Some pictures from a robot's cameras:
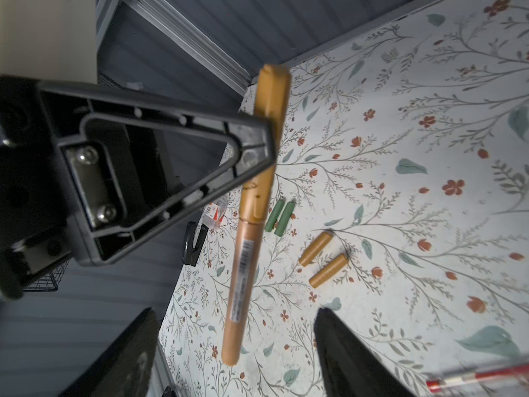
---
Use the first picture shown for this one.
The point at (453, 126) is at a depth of 0.260 meters.
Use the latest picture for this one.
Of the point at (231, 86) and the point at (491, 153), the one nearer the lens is the point at (491, 153).
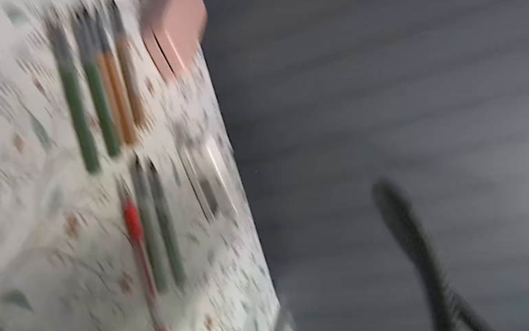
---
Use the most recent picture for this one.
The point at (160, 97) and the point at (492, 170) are 0.480 meters apart.
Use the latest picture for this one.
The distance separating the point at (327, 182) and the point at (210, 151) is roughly 0.296 meters.
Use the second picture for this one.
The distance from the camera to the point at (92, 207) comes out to 0.333 meters.
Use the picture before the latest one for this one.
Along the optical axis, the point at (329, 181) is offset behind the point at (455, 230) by 0.116 meters.
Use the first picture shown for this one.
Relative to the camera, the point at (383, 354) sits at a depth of 0.240 meters.
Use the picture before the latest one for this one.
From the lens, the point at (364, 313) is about 0.263 meters away.
